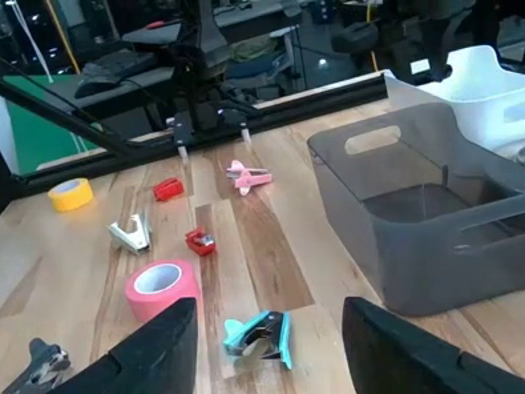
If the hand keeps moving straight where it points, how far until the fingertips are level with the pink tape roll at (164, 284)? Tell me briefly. 25.0 centimeters ahead.
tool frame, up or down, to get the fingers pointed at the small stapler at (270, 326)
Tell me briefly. You'd move down.
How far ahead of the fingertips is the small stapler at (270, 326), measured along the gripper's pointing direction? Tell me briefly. Approximately 16.9 centimeters.
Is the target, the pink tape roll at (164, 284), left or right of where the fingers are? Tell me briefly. My answer: left.
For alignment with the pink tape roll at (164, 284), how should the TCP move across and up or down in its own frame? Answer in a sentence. The gripper should go 7.5 centimeters to the left and 11.6 centimeters down.
